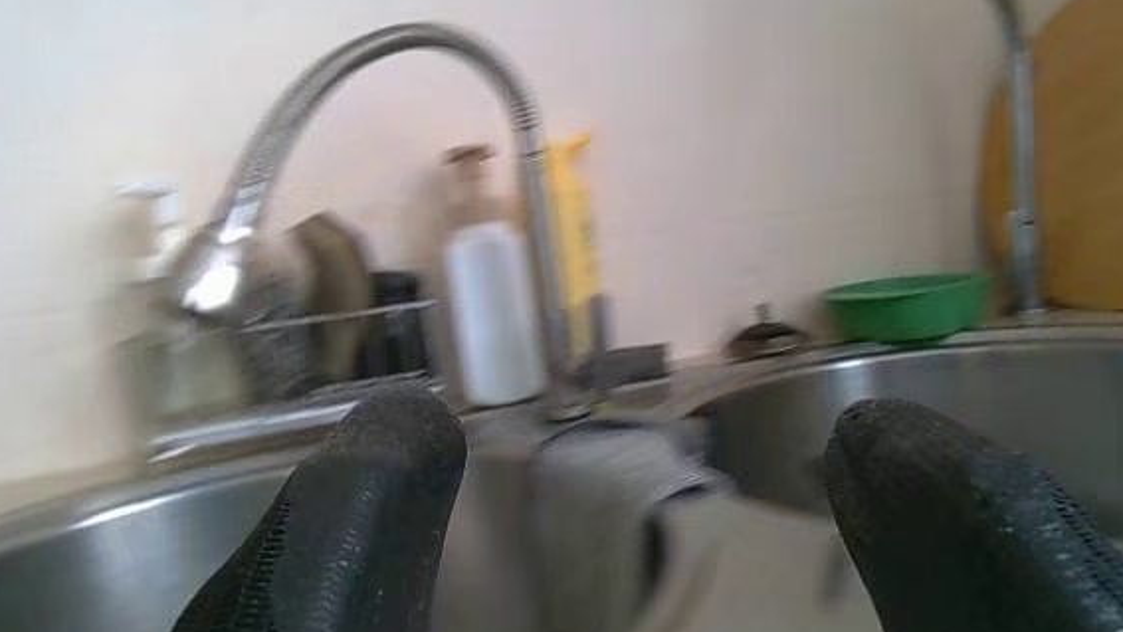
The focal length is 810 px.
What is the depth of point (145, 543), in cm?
47.1
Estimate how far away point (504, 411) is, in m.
0.588
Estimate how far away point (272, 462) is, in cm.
52.0
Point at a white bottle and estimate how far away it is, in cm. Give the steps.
Position in the image: (486, 252)
Edges: (470, 148), (506, 403)
Size in the image = √((506 - 470)² + (403 - 148)²) = 258 px
Actual size ≈ 19.1 cm
Distance from the camera = focal length × actual size / size in the image = 810 × 19.1 / 258 = 60.0 cm
